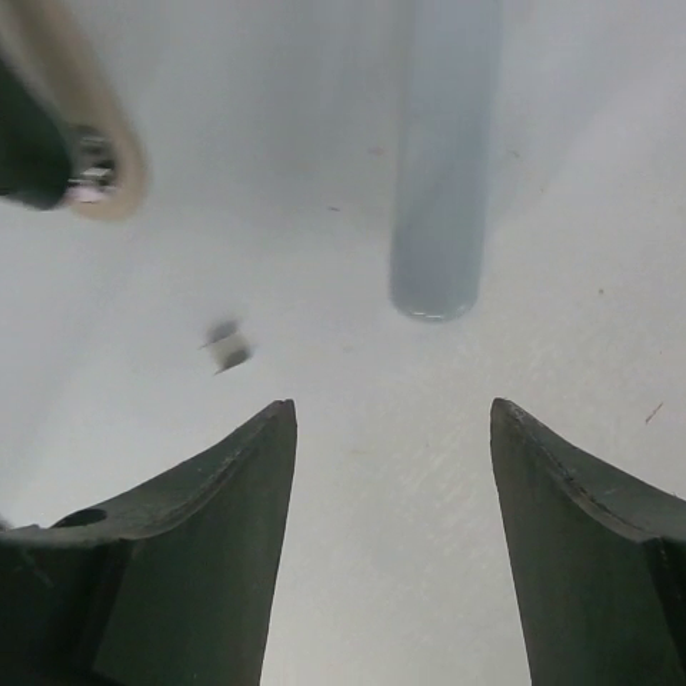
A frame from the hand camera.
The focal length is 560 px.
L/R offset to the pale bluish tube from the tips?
19 millimetres to the right.
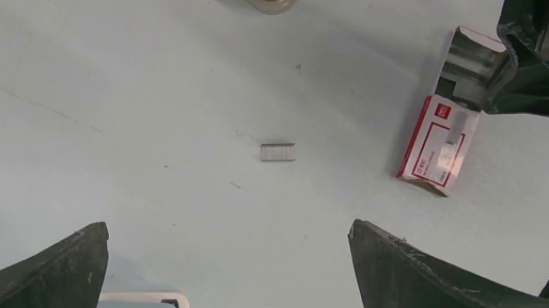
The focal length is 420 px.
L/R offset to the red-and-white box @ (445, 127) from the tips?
162 millimetres to the right.
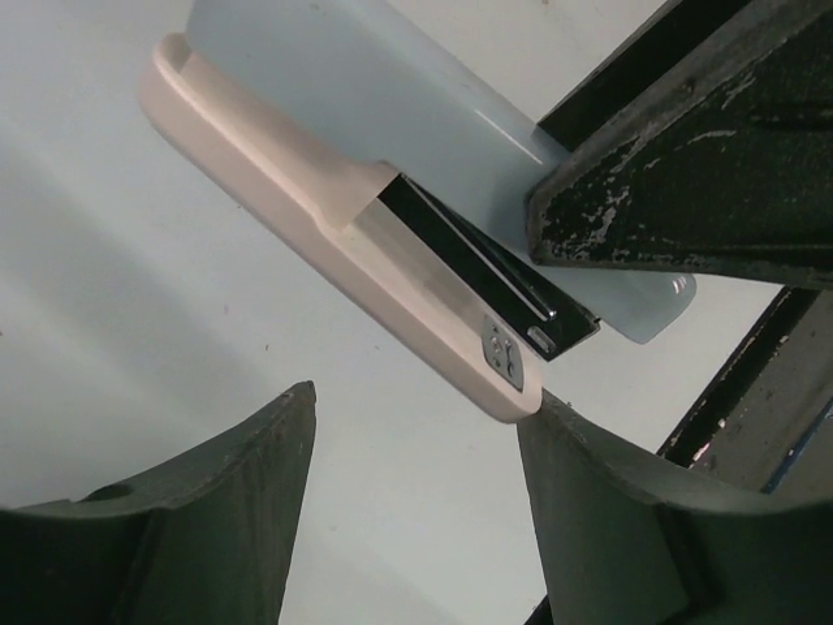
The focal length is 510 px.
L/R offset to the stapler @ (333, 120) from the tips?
12 millimetres to the left.
